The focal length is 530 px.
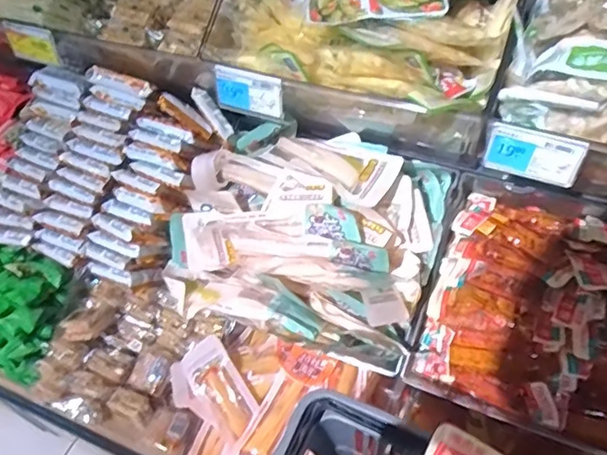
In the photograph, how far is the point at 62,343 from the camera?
848 mm

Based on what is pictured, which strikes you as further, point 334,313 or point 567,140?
point 334,313

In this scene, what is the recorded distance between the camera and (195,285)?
65.0 centimetres

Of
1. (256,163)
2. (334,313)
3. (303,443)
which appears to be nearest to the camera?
(303,443)

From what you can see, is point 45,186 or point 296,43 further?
point 45,186

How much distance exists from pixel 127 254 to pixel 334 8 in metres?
0.375

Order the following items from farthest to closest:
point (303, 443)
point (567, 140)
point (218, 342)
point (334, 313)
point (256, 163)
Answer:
point (218, 342) → point (256, 163) → point (334, 313) → point (303, 443) → point (567, 140)

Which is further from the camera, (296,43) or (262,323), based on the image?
(262,323)

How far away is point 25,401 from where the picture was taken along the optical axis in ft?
2.856

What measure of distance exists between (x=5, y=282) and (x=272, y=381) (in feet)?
1.575

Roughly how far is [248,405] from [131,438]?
20.6cm

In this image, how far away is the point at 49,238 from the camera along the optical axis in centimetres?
68.9

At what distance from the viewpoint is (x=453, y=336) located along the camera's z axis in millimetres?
586

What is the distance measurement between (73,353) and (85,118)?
382 millimetres

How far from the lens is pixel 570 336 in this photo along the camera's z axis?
1.782 ft

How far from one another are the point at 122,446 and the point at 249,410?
225mm

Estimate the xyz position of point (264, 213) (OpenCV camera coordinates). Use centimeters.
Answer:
(-4.7, -1.7, 63.5)

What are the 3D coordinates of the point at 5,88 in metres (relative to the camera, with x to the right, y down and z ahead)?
(-0.460, -0.215, 0.813)

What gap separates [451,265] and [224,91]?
12.67 inches

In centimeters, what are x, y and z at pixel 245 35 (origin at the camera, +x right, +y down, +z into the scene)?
(-5.8, -19.4, 53.0)

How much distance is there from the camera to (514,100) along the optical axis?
44.8cm

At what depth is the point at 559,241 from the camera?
22.85 inches

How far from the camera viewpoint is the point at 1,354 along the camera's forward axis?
34.22 inches
